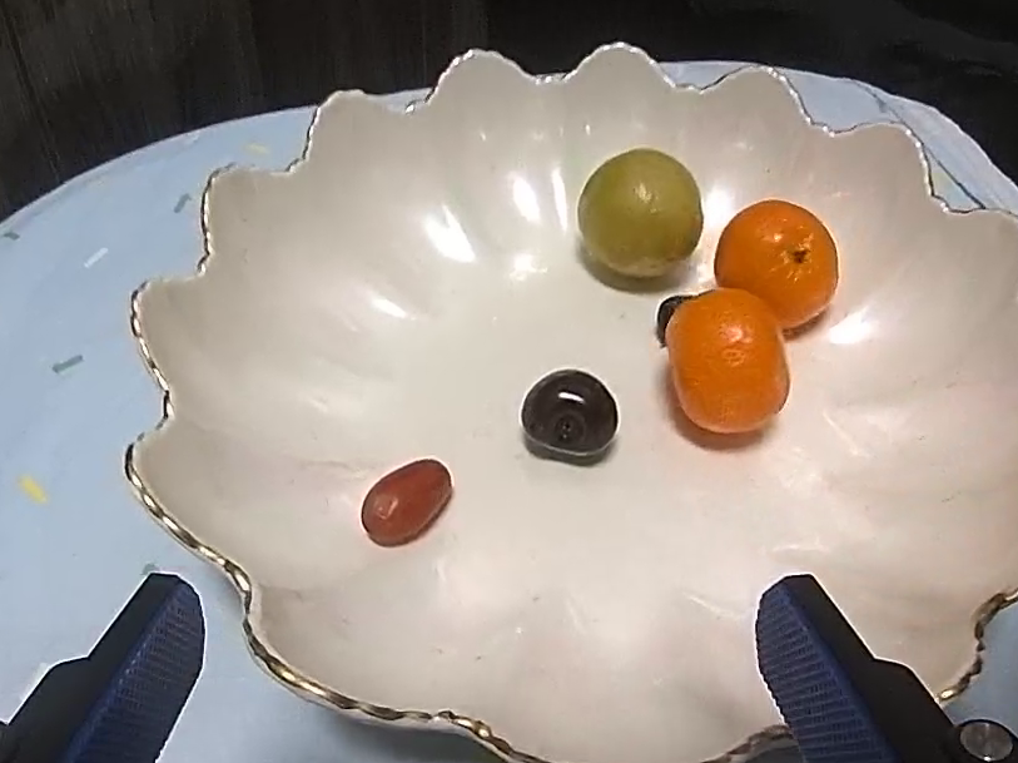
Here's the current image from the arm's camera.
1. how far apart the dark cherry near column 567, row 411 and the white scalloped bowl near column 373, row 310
0.093 m
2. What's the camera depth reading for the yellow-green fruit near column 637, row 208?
0.268 m
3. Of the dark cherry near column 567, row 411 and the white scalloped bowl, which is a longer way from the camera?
the white scalloped bowl
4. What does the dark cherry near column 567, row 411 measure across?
0.029 m
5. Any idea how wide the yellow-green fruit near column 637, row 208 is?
0.046 m
